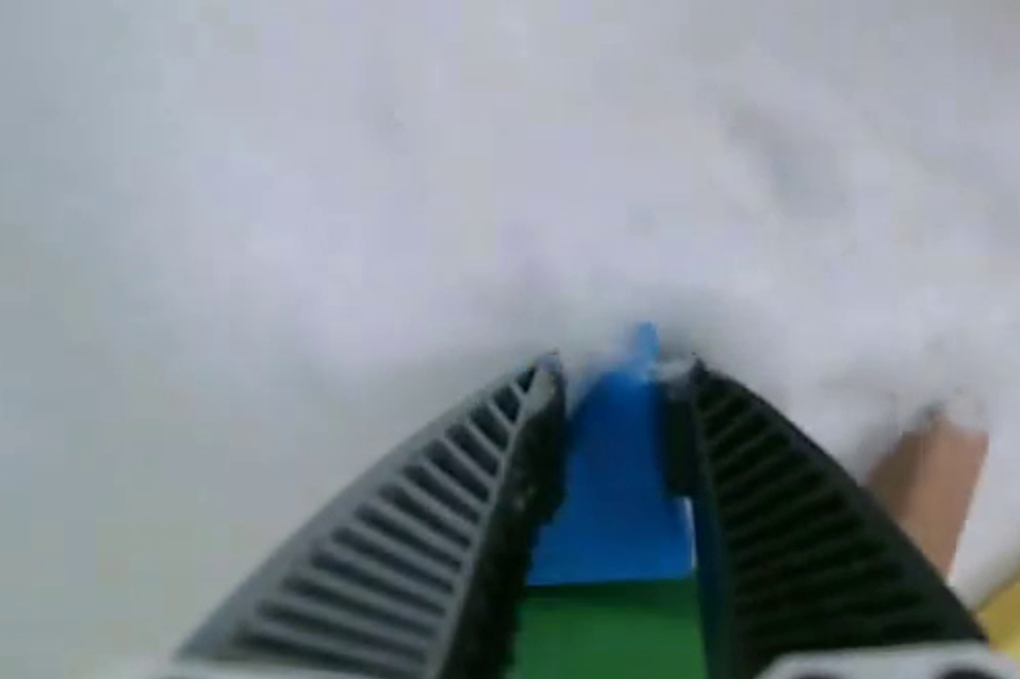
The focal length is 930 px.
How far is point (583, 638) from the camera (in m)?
0.124
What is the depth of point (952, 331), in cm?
11.4
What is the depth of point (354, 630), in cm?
8.3
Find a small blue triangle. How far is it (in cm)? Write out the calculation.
Position in the image: (618, 527)
Edges: (601, 374), (612, 581)
Span in the image = √((612 - 601)² + (581 - 374)²) = 207 px
True span ≈ 2.8 cm
Depth = focal length × true span / span in the image = 930 × 2.8 / 207 = 12.6 cm
